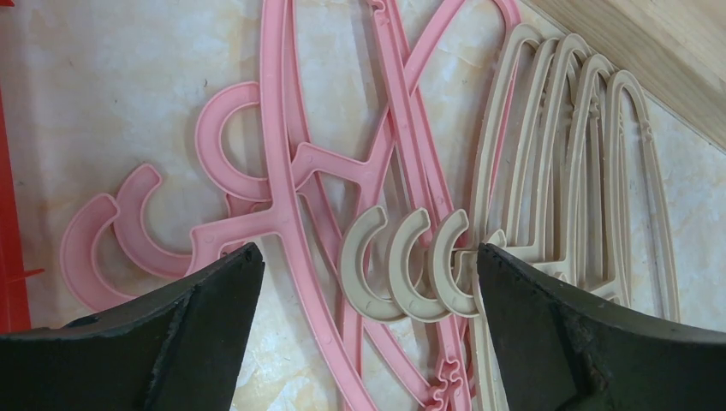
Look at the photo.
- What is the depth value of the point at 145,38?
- 22.9 cm, roughly.
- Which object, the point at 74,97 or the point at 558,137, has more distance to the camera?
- I'd go with the point at 558,137.
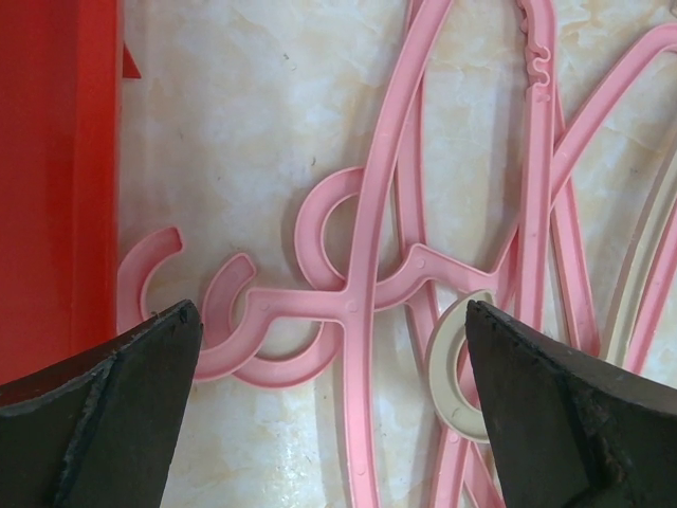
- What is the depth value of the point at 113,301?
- 16.9 cm, roughly.
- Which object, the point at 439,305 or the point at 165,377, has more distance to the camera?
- I'd go with the point at 439,305.
